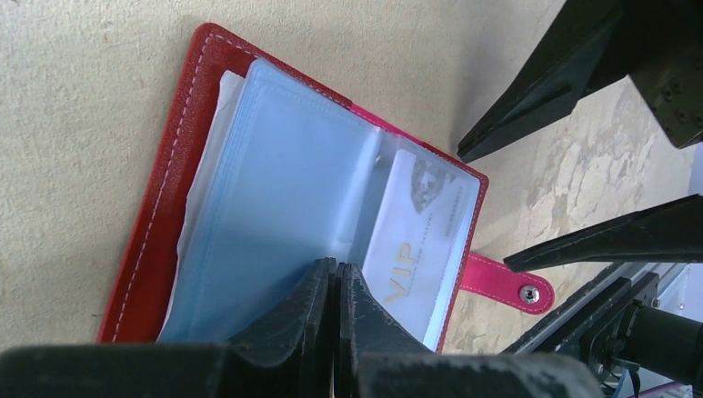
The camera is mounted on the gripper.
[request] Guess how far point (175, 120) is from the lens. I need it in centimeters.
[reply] Roughly 11.1 centimeters.
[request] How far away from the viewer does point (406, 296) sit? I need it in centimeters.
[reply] Point (406, 296) sits about 17.2 centimeters away.
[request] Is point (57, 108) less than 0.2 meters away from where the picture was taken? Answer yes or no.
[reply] Yes
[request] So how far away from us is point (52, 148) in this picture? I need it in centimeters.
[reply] 9.7 centimeters, roughly.
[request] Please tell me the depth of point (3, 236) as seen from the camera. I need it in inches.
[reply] 3.7 inches.
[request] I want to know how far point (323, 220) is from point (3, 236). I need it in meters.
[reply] Roughly 0.089 meters.
